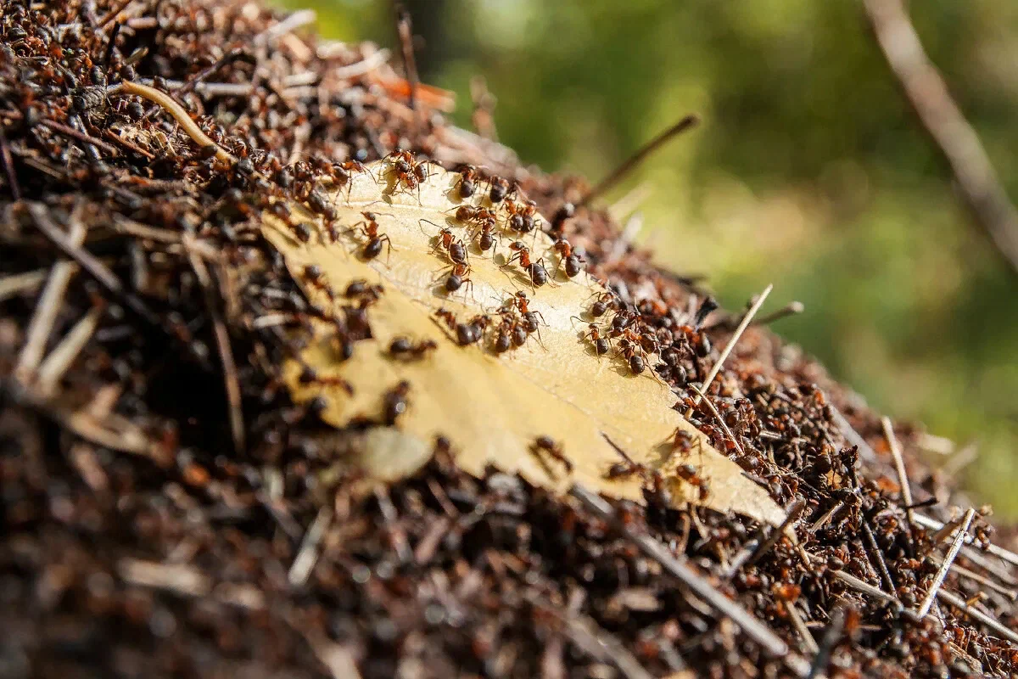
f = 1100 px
distance camera to the thin stick near [686, 577] (centimetres): 11.4
